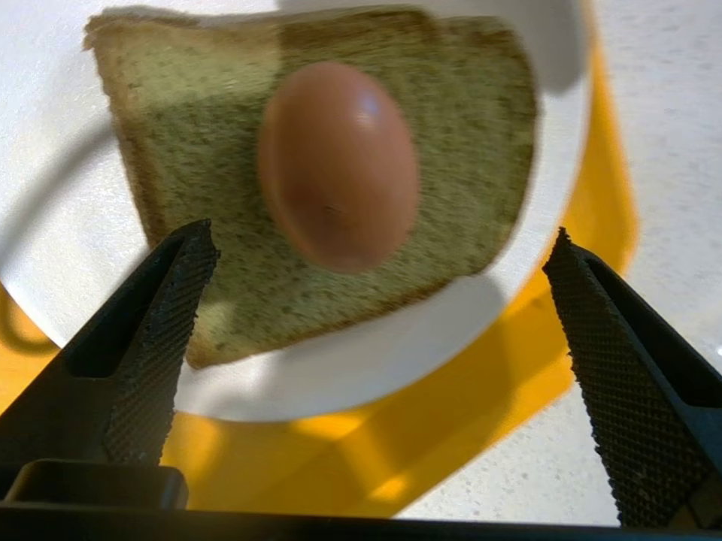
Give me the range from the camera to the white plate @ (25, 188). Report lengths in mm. 132mm
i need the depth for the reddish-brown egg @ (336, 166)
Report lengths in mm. 123mm
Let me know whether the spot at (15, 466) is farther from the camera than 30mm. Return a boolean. true
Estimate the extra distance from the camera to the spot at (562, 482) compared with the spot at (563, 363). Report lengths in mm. 100mm
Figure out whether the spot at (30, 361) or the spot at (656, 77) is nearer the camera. the spot at (30, 361)
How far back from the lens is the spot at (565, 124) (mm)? 180mm
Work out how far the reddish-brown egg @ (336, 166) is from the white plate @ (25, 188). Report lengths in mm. 89mm
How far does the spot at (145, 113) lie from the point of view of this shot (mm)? 128mm
